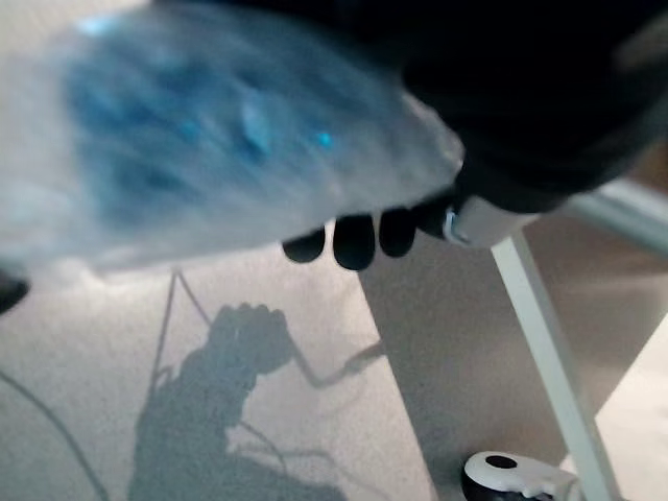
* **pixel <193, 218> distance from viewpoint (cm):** 9.7
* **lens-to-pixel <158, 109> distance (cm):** 8.7
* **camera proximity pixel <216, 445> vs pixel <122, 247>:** pixel <122, 247>
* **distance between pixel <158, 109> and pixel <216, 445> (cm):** 40.1
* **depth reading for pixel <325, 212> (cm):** 8.8
